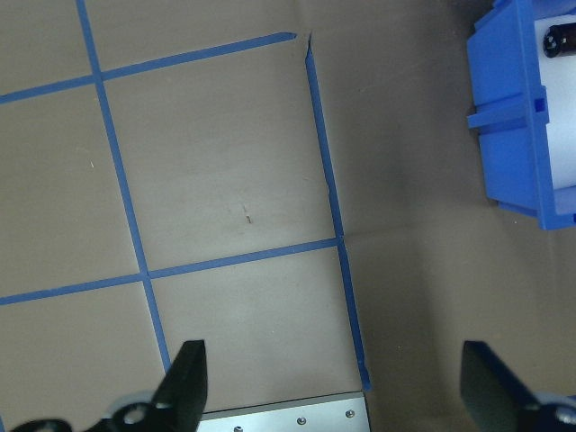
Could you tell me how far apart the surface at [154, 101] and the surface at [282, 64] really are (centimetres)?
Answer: 15.4 cm
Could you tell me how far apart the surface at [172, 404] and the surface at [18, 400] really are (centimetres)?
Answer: 58.4 cm
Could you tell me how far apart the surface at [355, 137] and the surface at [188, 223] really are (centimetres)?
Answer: 22.3 cm
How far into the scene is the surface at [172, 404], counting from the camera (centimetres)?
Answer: 10.8 cm
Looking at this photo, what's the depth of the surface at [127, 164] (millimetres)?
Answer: 495 mm
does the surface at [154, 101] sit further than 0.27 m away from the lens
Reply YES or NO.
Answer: YES
